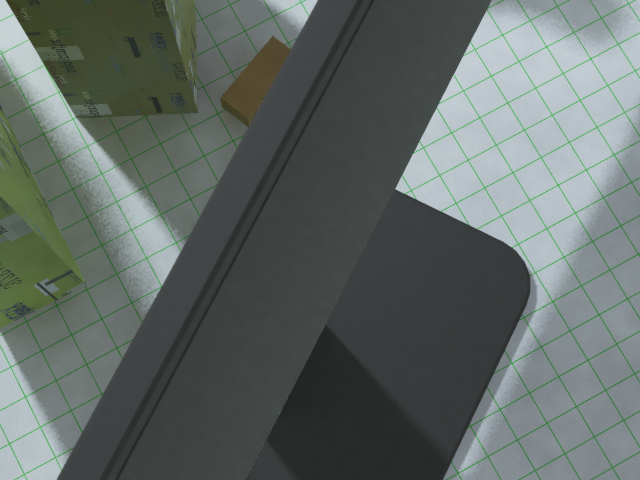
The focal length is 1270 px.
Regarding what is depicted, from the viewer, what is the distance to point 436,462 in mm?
648

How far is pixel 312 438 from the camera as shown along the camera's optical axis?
25.61 inches

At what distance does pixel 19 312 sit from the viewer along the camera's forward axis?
0.663m

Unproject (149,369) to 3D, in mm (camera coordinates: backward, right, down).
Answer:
(-228, -31, 23)

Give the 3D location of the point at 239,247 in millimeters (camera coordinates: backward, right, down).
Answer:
(-243, -15, 1)

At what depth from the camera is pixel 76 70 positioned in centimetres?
62.8

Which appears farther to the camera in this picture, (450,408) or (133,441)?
(450,408)

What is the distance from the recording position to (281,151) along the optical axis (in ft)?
0.782

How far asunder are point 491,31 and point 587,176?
0.098m

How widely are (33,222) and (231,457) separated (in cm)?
19.8

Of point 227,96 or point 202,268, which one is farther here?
point 227,96

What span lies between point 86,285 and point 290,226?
40.4cm

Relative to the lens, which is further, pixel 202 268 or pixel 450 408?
pixel 450 408

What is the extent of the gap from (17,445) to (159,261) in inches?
4.77

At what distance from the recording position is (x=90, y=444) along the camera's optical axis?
22.5 centimetres

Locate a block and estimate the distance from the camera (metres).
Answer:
[254,82], 0.687 metres

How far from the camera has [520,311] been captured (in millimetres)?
665

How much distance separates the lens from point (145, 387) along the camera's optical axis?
22.8 centimetres
